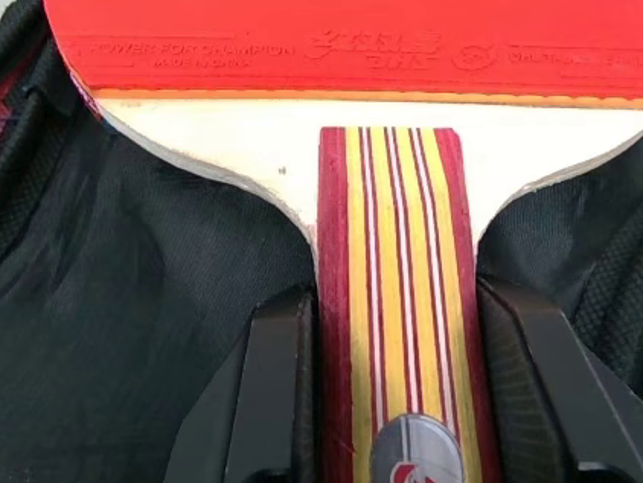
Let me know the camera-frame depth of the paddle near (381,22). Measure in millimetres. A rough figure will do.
It's 120 mm away.

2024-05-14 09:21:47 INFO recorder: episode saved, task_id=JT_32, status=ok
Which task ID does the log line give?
JT_32

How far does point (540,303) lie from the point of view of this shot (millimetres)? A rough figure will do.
About 80 mm.

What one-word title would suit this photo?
Paddle

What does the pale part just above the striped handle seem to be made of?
Wood

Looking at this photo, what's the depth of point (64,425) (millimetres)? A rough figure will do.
102 mm from the camera.

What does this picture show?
A table tennis paddle with red rubber and a striped handle is held between dark gripper fingers above black fabric.

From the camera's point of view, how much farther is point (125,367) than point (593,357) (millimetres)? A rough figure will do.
Estimated 39 mm.

